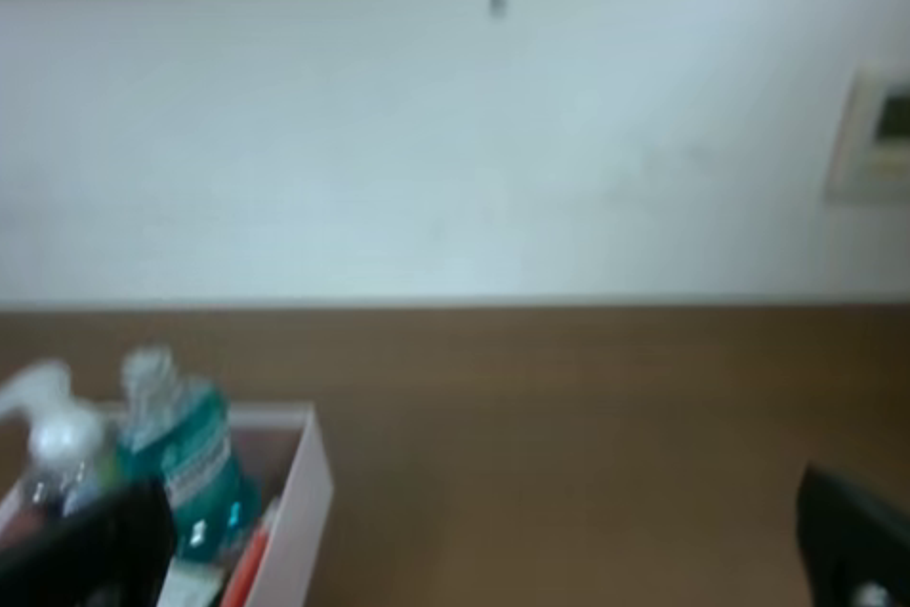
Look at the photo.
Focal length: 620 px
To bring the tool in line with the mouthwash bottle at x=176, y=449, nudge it left.
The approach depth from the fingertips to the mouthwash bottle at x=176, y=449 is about 25.6 centimeters.
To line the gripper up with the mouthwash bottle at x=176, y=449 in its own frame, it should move 19.9 centimeters to the left and 20.5 centimeters down.
